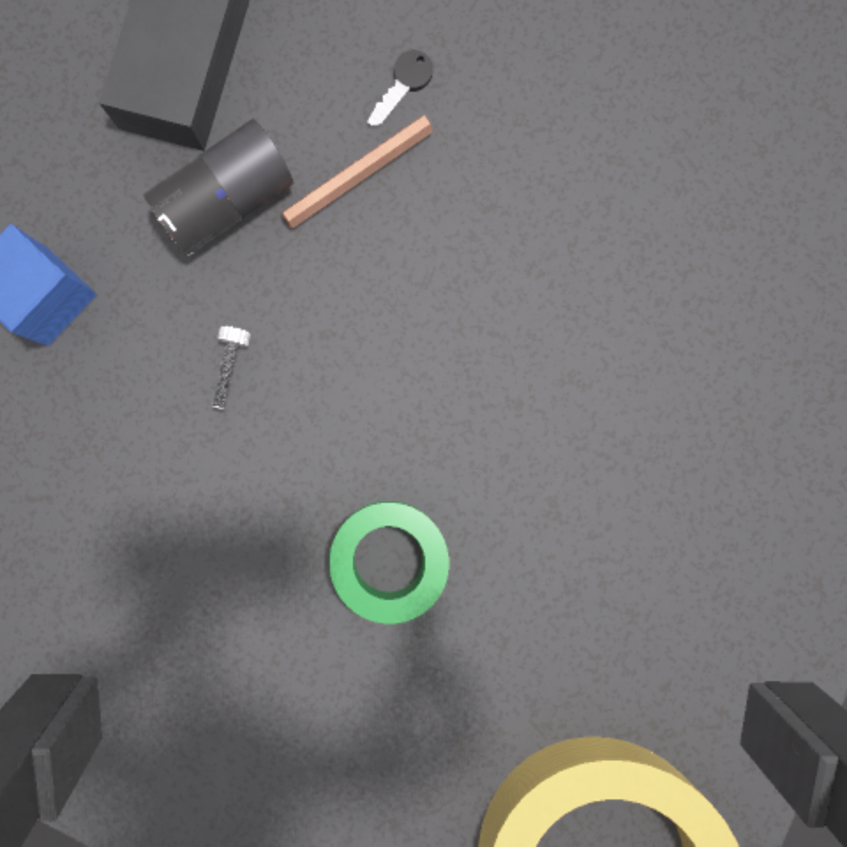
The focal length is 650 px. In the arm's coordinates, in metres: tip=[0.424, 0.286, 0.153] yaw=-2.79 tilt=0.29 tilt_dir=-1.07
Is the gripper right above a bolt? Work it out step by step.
Bolt: pixel (228, 360)
Where the gripper would land: (395, 540)
Gap right in the image: about -0.079 m
Gap up in the image: about 0.082 m
Image right, in the arm's axes = (cos(yaw), sin(yaw)) = (cos(-2.79), sin(-2.79)) = (-0.939, -0.344)
Image up, in the arm's axes = (-sin(yaw), cos(yaw)) = (0.344, -0.939)
Move = gap right * image right + gap up * image up = -0.079 * (-0.939, -0.344) + 0.082 * (0.344, -0.939) = (0.102, -0.050) m
New position = tip + move = (0.424, 0.286) + (0.102, -0.050) = (0.526, 0.236) m
Length of the move = sqrt(0.102^2 + (-0.050)^2) = 0.114 m
Lined up (within 0.02 m)? 0.114 >= 0.02, so no
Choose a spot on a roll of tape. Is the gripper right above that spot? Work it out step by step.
Roll of tape: pixel (399, 599)
Where the gripper would land: (395, 540)
Gap right in the image: about 0.001 m
Gap up in the image: about -0.023 m
Image right, in the arm's axes = (cos(yaw), sin(yaw)) = (cos(-2.79), sin(-2.79)) = (-0.939, -0.344)
Image up, in the arm's axes = (-sin(yaw), cos(yaw)) = (0.344, -0.939)
Move = gap right * image right + gap up * image up = 0.001 * (-0.939, -0.344) + (-0.023) * (0.344, -0.939) = (-0.009, 0.021) m
New position = tip + move = (0.424, 0.286) + (-0.009, 0.021) = (0.415, 0.307) m
Length of the move = sqrt((-0.009)^2 + 0.021^2) = 0.023 m
Lined up (within 0.02 m)? 0.023 >= 0.02, so no
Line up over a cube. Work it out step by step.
Cube: pixel (27, 286)
Where the gripper would land: (395, 540)
Gap right in the image: about -0.162 m
Gap up in the image: about 0.110 m
Image right, in the arm's axes = (cos(yaw), sin(yaw)) = (cos(-2.79), sin(-2.79)) = (-0.939, -0.344)
Image up, in the arm's axes = (-sin(yaw), cos(yaw)) = (0.344, -0.939)
Move = gap right * image right + gap up * image up = -0.162 * (-0.939, -0.344) + 0.110 * (0.344, -0.939) = (0.190, -0.048) m
New position = tip + move = (0.424, 0.286) + (0.190, -0.048) = (0.614, 0.238) m
Length of the move = sqrt(0.190^2 + (-0.048)^2) = 0.196 m
Already lined up (within 0.02 m)? 0.196 >= 0.02, so no
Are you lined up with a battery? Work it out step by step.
Battery: pixel (219, 187)
Where the gripper would land: (395, 540)
Gap right in the image: about -0.080 m
Gap up in the image: about 0.155 m
Image right, in the arm's axes = (cos(yaw), sin(yaw)) = (cos(-2.79), sin(-2.79)) = (-0.939, -0.344)
Image up, in the arm's axes = (-sin(yaw), cos(yaw)) = (0.344, -0.939)
Move = gap right * image right + gap up * image up = -0.080 * (-0.939, -0.344) + 0.155 * (0.344, -0.939) = (0.128, -0.118) m
New position = tip + move = (0.424, 0.286) + (0.128, -0.118) = (0.552, 0.168) m
Length of the move = sqrt(0.128^2 + (-0.118)^2) = 0.174 m
Lined up (within 0.02 m)? 0.174 >= 0.02, so no
